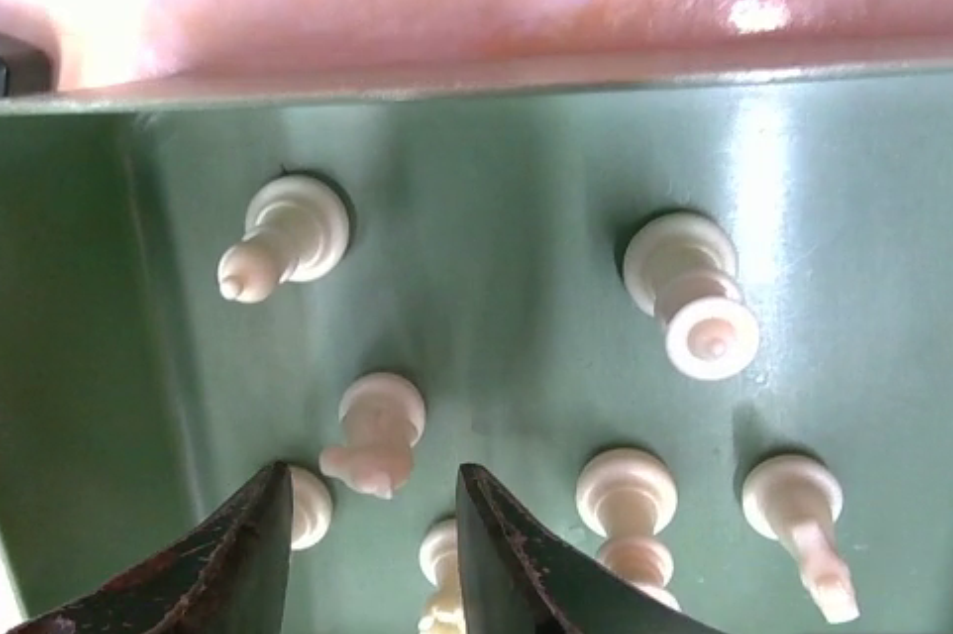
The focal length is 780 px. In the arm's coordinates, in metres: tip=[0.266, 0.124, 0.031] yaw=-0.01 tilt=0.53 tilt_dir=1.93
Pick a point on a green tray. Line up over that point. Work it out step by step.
Green tray: pixel (62, 228)
Where the gripper would land: (374, 480)
Error right in the image ≈ -0.052 m
Error up in the image ≈ 0.047 m
Image right, in the arm's axes = (cos(yaw), sin(yaw)) = (cos(-0.01), sin(-0.01)) = (1.000, -0.010)
Image up, in the arm's axes = (-sin(yaw), cos(yaw)) = (0.010, 1.000)
Move = error right * image right + error up * image up = -0.052 * (1.000, -0.010) + 0.047 * (0.010, 1.000) = (-0.052, 0.048) m
Goal = tip + move = (0.266, 0.124) + (-0.052, 0.048) = (0.214, 0.172) m
Length of the move = sqrt((-0.052)^2 + 0.048^2) = 0.071 m
Lined up to begin with (within 0.02 m)? 0.071 >= 0.02, so no
